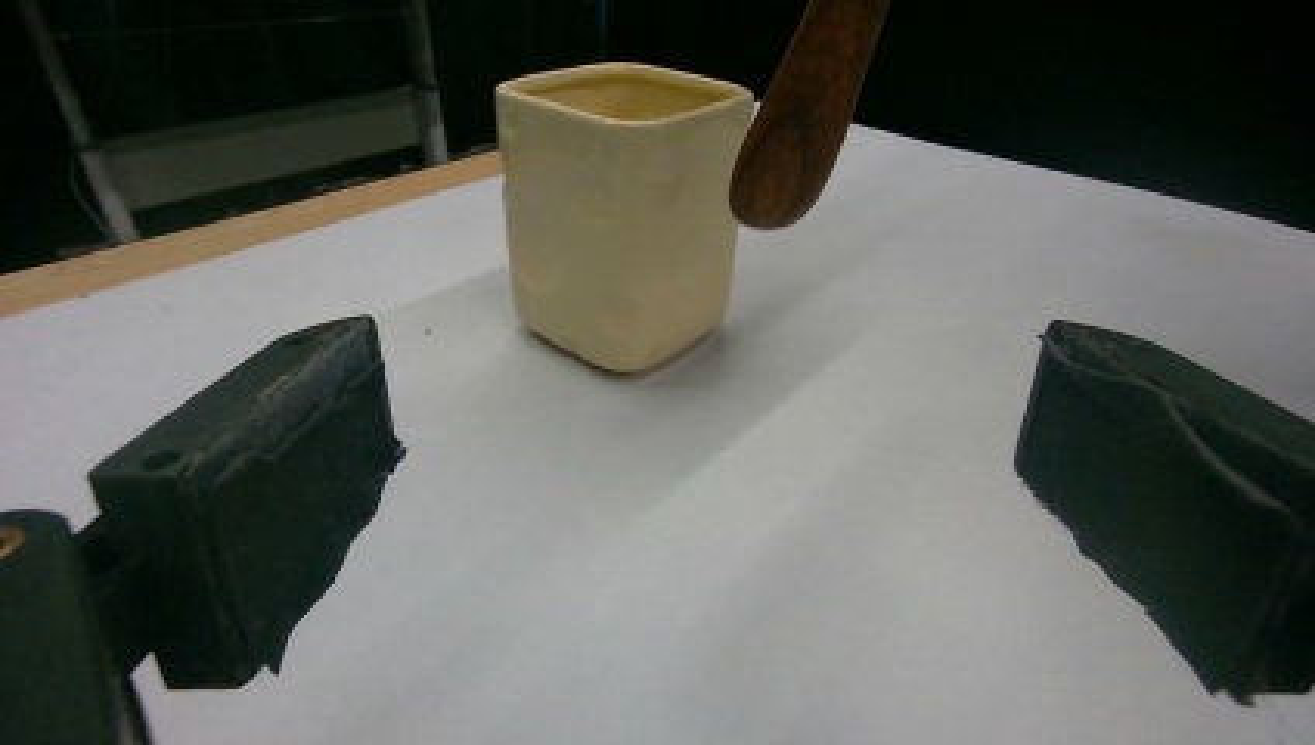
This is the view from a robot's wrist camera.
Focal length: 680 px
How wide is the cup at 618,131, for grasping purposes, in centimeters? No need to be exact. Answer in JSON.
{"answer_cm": 10}
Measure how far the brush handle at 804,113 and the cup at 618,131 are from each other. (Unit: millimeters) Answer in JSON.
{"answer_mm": 65}
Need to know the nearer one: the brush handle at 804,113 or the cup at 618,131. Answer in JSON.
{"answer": "brush handle"}
